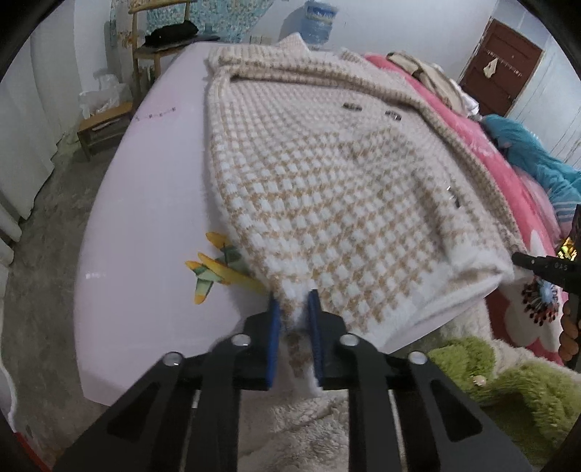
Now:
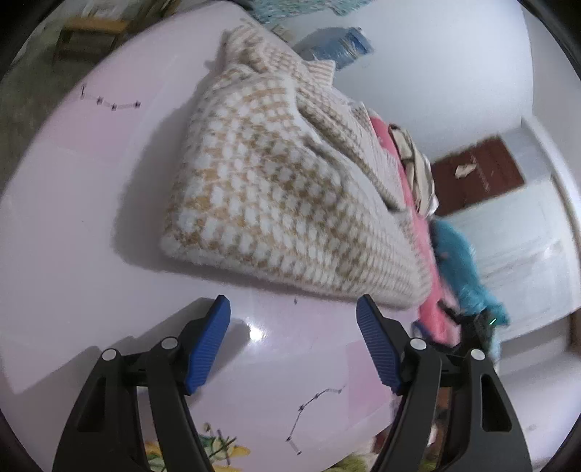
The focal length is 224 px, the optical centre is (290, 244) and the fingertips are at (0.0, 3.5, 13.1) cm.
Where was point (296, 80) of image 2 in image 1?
[268, 56]
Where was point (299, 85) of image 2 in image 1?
[273, 57]
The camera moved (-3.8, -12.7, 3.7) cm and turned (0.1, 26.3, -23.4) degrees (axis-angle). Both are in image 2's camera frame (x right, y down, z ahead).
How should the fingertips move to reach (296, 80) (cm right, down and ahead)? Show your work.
Match in image 1: (268, 56)
Lens distortion: too large to triangulate
Depth by eye: about 23.0 cm
Right of the camera: about 0.8 cm
Down from the camera: about -21.0 cm
From the fingertips = (right, down, depth) - fingertips = (0.8, -21.0, 23.0) - (0.0, 3.5, 13.1) = (0.8, -24.5, 9.9) cm
Between the fingers? no
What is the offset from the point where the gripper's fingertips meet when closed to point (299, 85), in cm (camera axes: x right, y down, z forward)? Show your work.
Match in image 1: (273, 57)
Lens distortion: too large to triangulate
Depth by eye: about 23.1 cm
Right of the camera: about 1.2 cm
Down from the camera: about -20.1 cm
From the fingertips = (right, down, depth) - fingertips = (1.2, -20.1, 23.1) - (0.0, 3.5, 13.1) = (1.2, -23.6, 10.0) cm
Between the fingers? no
